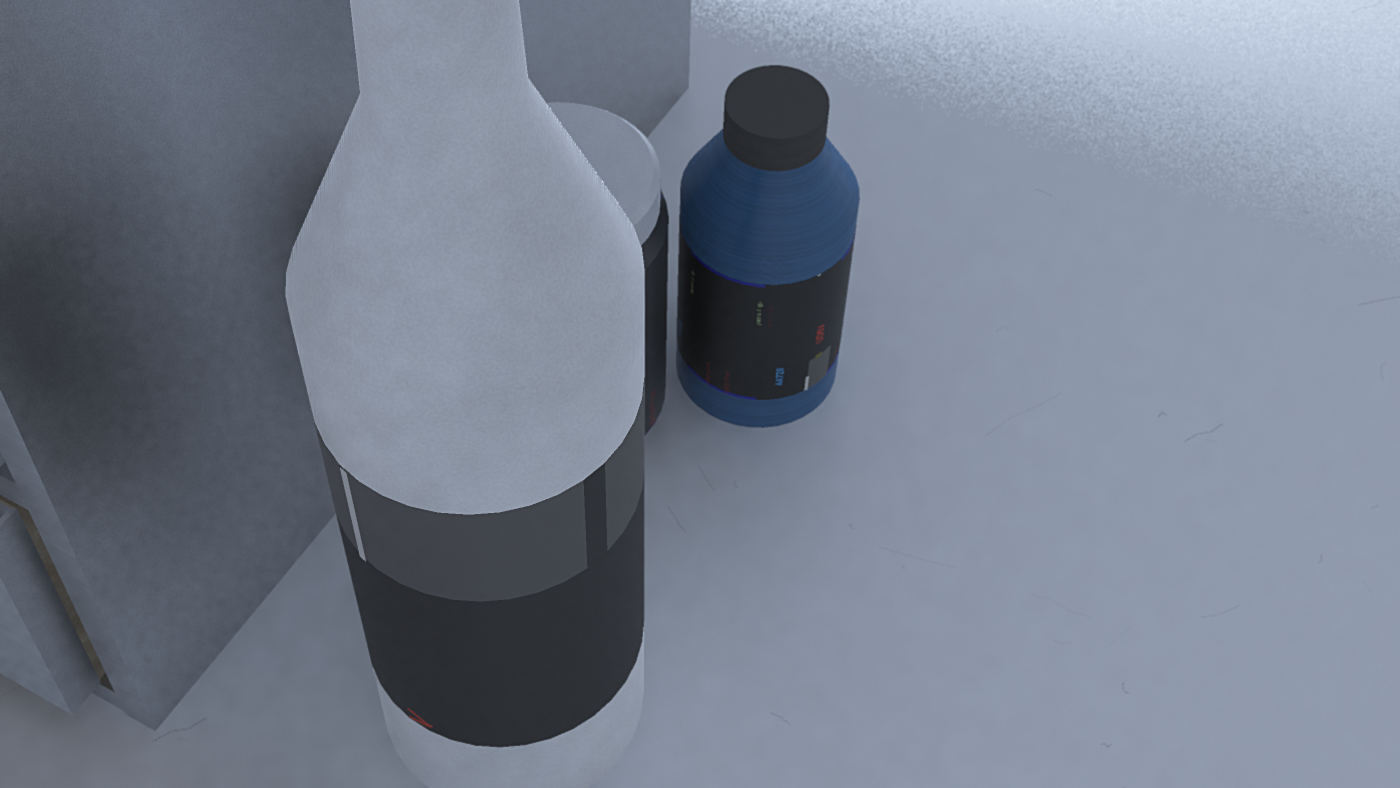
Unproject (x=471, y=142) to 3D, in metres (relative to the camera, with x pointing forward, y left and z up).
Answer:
(0.339, 0.042, 0.047)

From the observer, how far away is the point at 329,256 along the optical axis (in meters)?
0.36

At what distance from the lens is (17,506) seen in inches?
18.52

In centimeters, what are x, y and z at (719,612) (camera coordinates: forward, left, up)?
(55.6, -0.6, -6.6)

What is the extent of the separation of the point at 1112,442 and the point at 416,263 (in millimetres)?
314

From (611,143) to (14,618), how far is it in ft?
0.68

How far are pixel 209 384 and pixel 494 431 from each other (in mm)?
134

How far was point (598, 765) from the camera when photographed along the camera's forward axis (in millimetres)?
514

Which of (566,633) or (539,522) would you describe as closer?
(539,522)

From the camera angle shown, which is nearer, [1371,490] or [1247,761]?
[1247,761]

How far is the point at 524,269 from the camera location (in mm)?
356

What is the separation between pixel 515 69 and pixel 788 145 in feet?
0.61

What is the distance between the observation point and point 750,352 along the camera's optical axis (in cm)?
56.8

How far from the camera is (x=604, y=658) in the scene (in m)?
0.47

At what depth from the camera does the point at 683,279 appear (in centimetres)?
56.7

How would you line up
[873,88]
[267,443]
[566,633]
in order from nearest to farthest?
[566,633], [267,443], [873,88]

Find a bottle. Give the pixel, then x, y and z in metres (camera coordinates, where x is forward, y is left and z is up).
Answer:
[765, 254], at (0.532, -0.019, 0.041)

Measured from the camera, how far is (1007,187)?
26.29 inches
